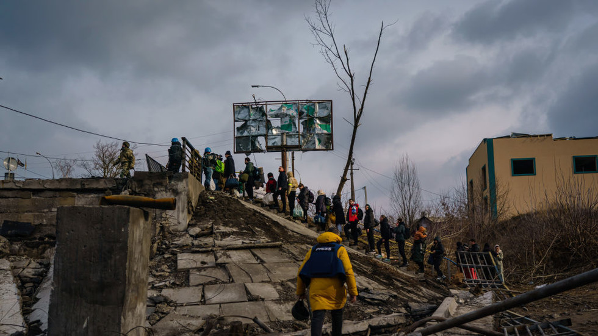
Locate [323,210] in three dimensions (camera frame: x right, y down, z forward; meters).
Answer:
(0.83, 1.48, 14.80)

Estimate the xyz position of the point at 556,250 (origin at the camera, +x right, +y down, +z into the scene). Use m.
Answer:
(8.40, 2.68, 13.97)

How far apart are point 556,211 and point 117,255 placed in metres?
14.2

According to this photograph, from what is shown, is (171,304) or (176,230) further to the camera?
(176,230)

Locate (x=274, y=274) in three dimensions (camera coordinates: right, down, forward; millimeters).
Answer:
(-532, 2355, 9453)

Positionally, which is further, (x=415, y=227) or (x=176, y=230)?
(x=415, y=227)

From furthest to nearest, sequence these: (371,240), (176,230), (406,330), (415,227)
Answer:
1. (415,227)
2. (371,240)
3. (176,230)
4. (406,330)

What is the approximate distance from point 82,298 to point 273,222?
8864 mm

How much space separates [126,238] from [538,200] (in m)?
22.2

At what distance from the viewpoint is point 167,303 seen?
7816mm

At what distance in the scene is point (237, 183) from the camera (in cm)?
1578

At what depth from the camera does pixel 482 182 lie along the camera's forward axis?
24922 millimetres

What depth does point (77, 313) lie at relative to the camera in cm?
467

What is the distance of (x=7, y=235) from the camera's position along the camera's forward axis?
1092 centimetres

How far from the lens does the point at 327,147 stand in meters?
21.7

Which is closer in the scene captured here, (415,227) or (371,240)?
(371,240)

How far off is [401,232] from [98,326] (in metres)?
9.50

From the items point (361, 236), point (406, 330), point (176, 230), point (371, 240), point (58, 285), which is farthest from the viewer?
point (361, 236)

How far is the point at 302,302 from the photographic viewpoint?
221 inches

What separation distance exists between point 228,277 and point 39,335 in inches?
138

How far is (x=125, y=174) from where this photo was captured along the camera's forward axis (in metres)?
12.9

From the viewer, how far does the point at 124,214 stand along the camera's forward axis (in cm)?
480

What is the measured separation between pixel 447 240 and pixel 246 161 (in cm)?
1071
